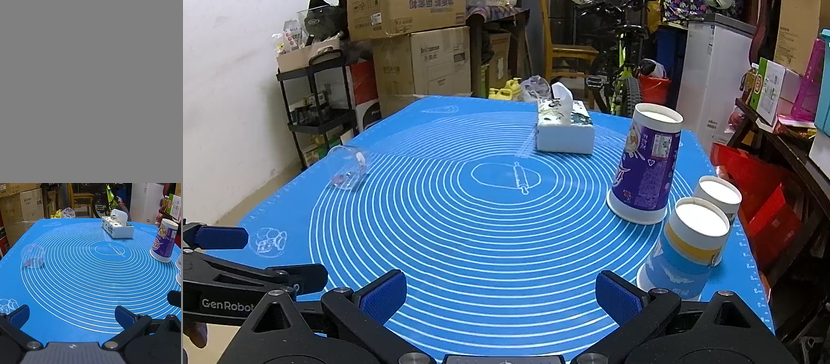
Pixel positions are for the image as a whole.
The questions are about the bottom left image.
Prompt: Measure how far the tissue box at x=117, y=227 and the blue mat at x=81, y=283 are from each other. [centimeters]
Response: Around 27.7 cm

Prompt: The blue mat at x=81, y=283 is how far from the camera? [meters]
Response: Around 0.294 m

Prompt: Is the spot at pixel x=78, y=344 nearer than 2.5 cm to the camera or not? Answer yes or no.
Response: No

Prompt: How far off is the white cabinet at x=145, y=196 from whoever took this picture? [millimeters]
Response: Around 1283 mm

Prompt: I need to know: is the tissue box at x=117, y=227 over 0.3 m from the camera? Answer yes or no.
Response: Yes

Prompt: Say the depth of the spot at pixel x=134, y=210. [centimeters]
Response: Around 172.5 cm

